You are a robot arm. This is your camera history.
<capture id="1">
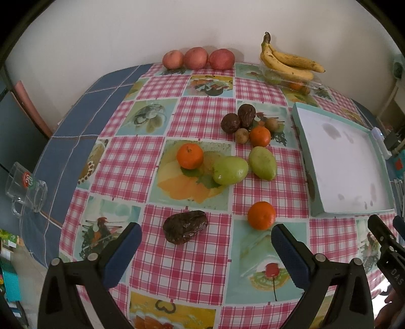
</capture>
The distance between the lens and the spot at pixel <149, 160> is 0.243 metres.
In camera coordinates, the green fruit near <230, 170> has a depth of 0.194 metres.
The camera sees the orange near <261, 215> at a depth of 0.170 metres.
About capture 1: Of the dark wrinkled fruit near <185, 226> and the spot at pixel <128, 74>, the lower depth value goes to the dark wrinkled fruit near <185, 226>.
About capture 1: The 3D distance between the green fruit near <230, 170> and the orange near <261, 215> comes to 0.067 metres.
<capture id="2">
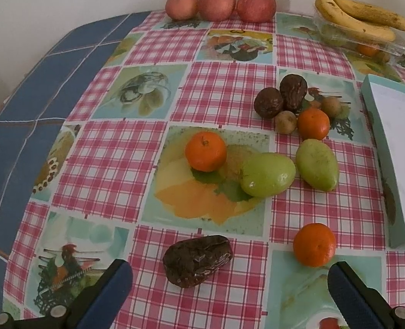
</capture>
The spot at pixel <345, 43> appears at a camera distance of 0.321 metres.
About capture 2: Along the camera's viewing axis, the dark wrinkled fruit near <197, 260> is 0.160 metres out.
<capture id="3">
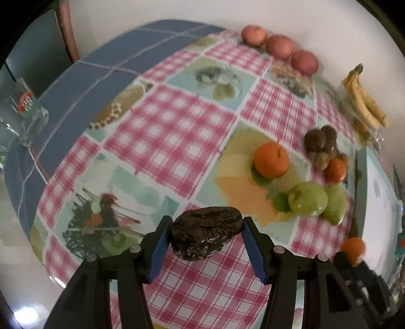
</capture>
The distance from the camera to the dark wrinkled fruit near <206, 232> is 0.096 metres.
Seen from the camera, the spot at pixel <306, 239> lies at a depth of 0.144 metres.
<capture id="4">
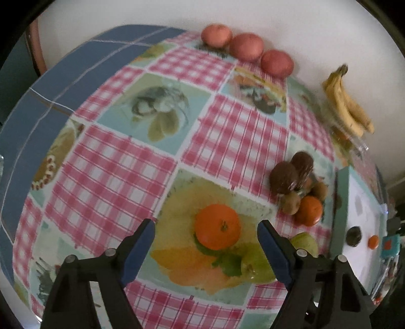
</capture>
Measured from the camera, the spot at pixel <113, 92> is 0.165 metres away.
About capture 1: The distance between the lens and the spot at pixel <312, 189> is 0.195 metres.
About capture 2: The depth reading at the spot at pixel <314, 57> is 0.312 metres.
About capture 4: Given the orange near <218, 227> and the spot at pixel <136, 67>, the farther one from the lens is the spot at pixel <136, 67>.
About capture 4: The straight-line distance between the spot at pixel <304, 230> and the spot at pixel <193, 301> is 0.155 metres.
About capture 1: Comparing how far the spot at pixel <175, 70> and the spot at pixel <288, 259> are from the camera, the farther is the spot at pixel <175, 70>.
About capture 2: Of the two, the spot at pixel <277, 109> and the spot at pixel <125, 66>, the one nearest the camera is the spot at pixel <277, 109>.
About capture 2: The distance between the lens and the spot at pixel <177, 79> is 0.313 metres.
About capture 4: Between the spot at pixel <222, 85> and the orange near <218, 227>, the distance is 0.203 metres.
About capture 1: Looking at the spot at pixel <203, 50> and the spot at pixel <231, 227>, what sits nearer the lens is the spot at pixel <231, 227>.
